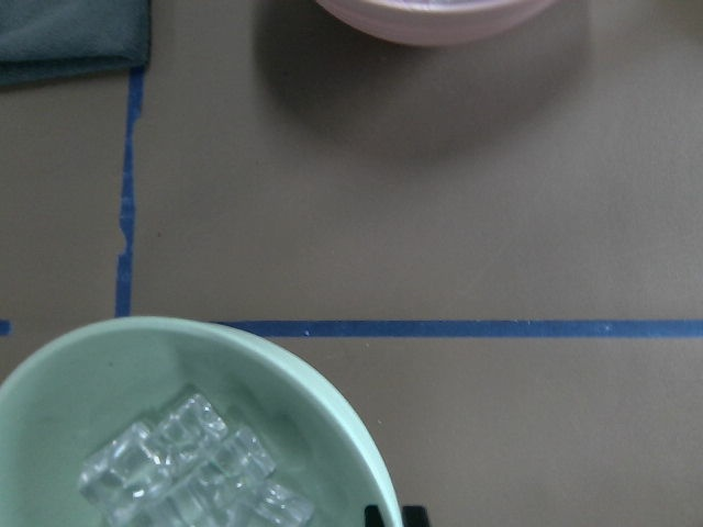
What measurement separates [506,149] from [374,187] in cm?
8.2

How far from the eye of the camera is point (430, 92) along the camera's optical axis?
0.31 meters

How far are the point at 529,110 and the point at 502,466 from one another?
0.21 meters

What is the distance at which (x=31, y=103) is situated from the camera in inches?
12.95

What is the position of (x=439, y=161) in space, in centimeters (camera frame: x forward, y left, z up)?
(30.3, -5.2, 6.0)

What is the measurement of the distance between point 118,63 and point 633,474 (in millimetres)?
391

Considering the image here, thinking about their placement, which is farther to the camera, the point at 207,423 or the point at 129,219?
the point at 129,219

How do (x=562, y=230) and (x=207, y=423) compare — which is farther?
(x=562, y=230)

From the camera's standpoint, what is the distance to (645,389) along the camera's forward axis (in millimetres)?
283

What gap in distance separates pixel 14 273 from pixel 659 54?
41.6cm

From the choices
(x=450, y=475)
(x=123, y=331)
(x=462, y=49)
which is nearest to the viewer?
(x=123, y=331)

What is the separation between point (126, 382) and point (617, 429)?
0.835 ft

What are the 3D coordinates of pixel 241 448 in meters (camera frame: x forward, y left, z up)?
(0.199, 0.044, -0.073)

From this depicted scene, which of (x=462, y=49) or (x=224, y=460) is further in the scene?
(x=462, y=49)

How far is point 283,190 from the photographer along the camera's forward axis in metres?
0.31

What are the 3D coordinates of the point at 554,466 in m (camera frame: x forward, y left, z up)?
(0.283, -0.112, -0.114)

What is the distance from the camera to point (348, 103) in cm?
31.1

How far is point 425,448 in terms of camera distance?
290 mm

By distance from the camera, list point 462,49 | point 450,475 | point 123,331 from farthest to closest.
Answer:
point 462,49, point 450,475, point 123,331

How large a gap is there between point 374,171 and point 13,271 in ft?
0.77

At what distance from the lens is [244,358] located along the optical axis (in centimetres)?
19.4

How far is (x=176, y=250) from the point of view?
312mm

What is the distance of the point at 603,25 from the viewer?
303 mm
